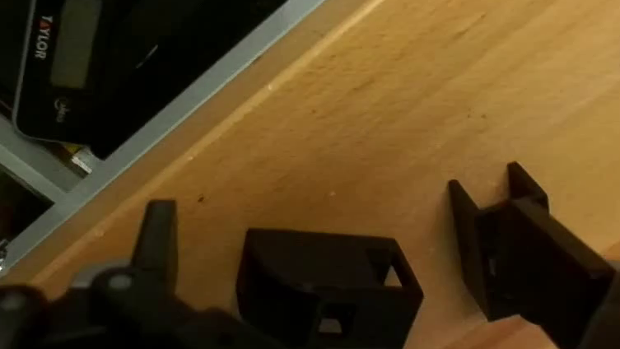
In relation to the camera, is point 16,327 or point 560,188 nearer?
point 16,327

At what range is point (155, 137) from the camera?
32.5cm

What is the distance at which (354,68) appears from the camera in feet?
0.913

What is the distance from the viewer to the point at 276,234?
1.040ft

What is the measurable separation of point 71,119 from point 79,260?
0.117m

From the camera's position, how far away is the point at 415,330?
377 millimetres

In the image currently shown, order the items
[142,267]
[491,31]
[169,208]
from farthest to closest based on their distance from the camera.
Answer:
[491,31]
[169,208]
[142,267]

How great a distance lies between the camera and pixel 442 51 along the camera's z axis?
28.3 centimetres

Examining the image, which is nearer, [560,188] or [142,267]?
[142,267]

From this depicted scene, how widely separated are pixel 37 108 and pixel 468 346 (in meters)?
0.309

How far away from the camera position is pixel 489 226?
30.3cm

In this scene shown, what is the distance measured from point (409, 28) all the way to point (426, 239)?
122mm

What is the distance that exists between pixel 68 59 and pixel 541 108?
26.8 cm

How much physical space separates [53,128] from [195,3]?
0.126 m

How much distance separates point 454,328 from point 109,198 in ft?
0.718

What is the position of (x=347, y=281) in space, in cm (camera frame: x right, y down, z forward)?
(1.8, 5.2, 30.6)

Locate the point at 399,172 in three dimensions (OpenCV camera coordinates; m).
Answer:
(0.044, -0.001, 0.315)

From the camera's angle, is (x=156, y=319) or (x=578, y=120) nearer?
(x=156, y=319)

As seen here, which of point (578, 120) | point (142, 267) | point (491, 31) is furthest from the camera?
point (578, 120)

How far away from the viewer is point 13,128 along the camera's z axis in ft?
1.265

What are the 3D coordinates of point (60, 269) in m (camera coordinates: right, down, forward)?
(-0.130, 0.050, 0.306)

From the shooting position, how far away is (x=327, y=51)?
0.271 meters

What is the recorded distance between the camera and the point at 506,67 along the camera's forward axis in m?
0.294
